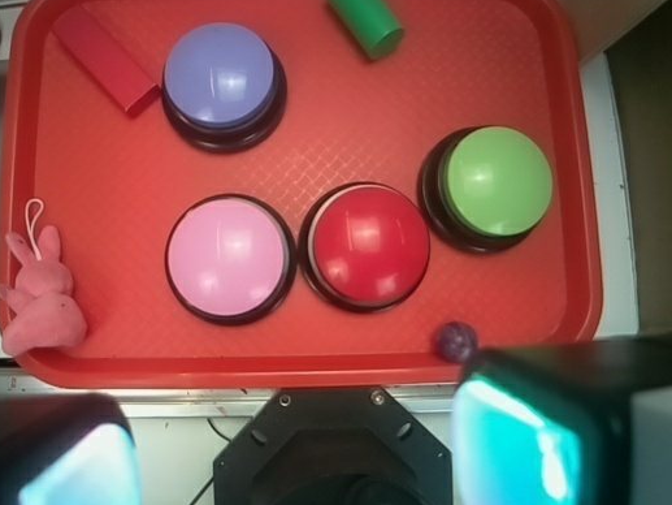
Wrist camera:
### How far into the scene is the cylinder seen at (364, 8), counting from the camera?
Roughly 29 cm.

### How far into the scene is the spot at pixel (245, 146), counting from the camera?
Roughly 29 cm.

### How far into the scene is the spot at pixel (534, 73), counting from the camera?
Roughly 33 cm.

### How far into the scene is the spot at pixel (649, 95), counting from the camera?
Roughly 31 cm.

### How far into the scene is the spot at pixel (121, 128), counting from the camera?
Roughly 29 cm.

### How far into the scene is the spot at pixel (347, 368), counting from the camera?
Roughly 28 cm.

